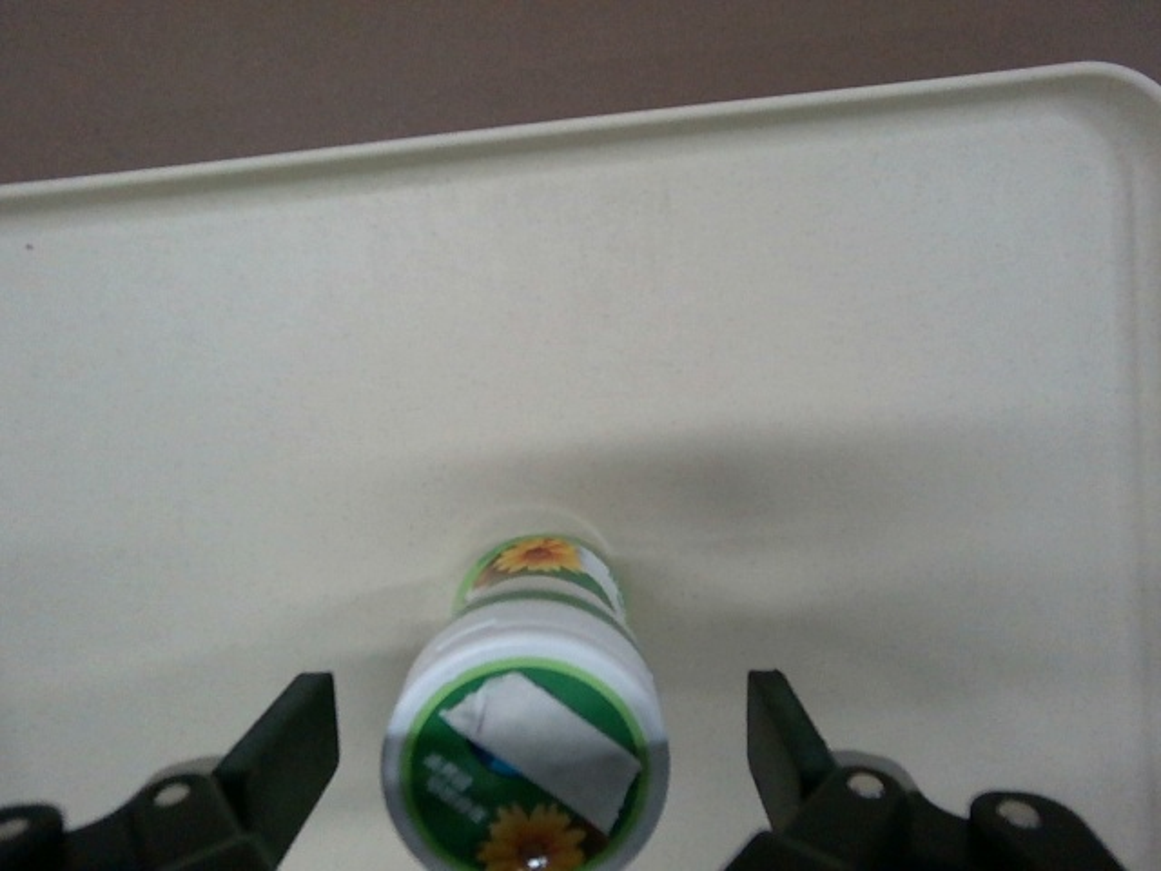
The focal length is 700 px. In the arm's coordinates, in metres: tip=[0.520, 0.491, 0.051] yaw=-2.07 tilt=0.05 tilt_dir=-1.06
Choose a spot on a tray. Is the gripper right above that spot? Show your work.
Tray: at (820, 345)
Where the gripper would land: (545, 676)
Gap right in the picture ~ 0.081 m
Gap up in the picture ~ 0.074 m
Picture right, in the arm's axes = (cos(yaw), sin(yaw)) = (cos(-2.07), sin(-2.07)) = (-0.479, -0.878)
Picture up, in the arm's axes = (-sin(yaw), cos(yaw)) = (0.878, -0.479)
Move = gap right * picture right + gap up * picture up = 0.081 * (-0.479, -0.878) + 0.074 * (0.878, -0.479) = (0.026, -0.107) m
Target = tip + move = (0.520, 0.491) + (0.026, -0.107) = (0.546, 0.384) m
Distance to move = sqrt(0.026**2 + (-0.107)**2) = 0.110 m
Lined up (within 0.02 m)? 0.110 >= 0.02, so no
